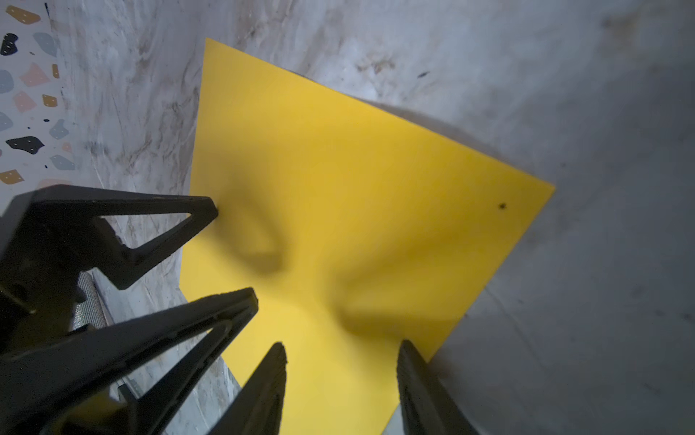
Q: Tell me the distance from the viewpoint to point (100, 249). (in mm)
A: 141 mm
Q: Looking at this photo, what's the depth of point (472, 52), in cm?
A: 7.2 cm
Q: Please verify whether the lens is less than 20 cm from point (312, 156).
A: yep
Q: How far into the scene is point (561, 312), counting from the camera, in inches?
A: 2.6 in
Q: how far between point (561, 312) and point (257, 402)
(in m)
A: 0.086 m
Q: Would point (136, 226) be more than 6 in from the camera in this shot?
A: yep
